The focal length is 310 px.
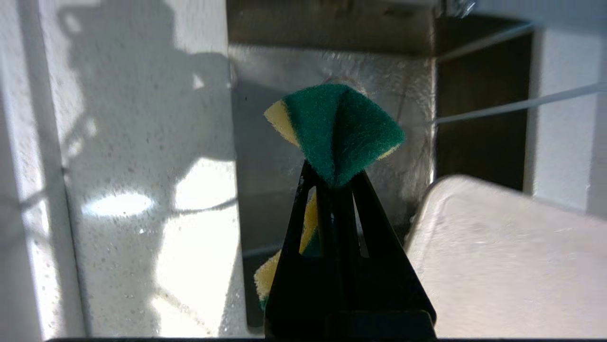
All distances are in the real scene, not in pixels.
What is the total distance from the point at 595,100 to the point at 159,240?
802 mm

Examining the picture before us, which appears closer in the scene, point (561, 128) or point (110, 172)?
point (110, 172)

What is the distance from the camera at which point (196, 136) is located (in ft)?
1.06

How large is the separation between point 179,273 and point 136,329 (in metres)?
0.07

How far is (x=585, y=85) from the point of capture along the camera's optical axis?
0.58 meters

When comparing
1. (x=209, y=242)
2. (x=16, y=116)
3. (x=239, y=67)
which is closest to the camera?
(x=16, y=116)

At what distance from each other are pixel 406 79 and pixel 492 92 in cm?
17.5

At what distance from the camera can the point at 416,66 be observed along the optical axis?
691 mm

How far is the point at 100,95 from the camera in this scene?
289 mm

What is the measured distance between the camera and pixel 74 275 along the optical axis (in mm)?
292

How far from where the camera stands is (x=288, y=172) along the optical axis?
1.958 ft

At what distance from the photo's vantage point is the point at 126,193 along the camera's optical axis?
1.001ft

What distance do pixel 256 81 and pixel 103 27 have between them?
0.29 meters

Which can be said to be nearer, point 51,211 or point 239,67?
point 51,211

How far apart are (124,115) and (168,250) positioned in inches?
5.65

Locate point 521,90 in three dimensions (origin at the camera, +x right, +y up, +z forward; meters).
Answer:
(0.387, 0.151, 0.538)

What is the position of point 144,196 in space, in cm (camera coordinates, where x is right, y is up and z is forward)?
(-16.2, -2.2, 31.1)

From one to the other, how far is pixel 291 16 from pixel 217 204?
304 millimetres

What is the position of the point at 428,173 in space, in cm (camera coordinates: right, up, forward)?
(29.9, 0.6, 73.2)

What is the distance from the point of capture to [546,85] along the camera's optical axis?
0.55 metres

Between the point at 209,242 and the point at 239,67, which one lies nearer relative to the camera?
the point at 209,242

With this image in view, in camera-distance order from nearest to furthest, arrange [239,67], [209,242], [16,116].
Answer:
1. [16,116]
2. [209,242]
3. [239,67]

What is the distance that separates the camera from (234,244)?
0.35 meters
